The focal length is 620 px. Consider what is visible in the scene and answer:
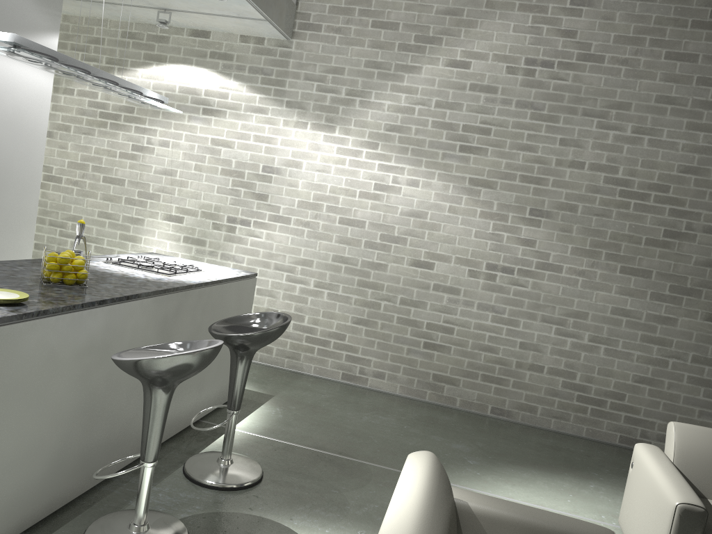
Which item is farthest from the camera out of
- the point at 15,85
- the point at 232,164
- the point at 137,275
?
the point at 232,164

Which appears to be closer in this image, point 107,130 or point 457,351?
point 457,351

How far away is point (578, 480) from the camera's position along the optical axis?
4.26m

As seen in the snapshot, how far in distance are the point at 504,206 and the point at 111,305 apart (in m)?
3.46

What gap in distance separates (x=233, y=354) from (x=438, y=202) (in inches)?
105

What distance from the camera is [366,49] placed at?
5453 millimetres

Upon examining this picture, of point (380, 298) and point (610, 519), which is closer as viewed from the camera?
point (610, 519)

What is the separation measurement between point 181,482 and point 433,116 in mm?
3598

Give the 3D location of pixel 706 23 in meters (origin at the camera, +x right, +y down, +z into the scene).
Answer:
(2.77, -1.92, 4.87)

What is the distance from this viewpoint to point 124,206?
6040mm

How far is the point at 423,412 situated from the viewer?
519cm

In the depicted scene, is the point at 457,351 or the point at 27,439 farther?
the point at 457,351

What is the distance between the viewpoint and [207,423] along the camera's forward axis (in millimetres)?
4159

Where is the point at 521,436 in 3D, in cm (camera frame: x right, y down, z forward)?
(135, 138, 501)

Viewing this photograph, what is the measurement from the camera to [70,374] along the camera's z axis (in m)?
2.70

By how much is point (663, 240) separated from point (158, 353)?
162 inches

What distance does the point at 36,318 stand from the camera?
7.99 ft

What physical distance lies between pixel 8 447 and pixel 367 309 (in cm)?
350

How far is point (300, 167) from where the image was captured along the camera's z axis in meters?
5.64

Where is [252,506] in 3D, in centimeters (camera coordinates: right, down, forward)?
(-53, 123, 315)

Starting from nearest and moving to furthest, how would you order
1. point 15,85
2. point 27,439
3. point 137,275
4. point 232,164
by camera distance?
1. point 27,439
2. point 137,275
3. point 15,85
4. point 232,164

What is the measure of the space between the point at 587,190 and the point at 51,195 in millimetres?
5105

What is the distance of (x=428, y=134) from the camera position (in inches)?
212
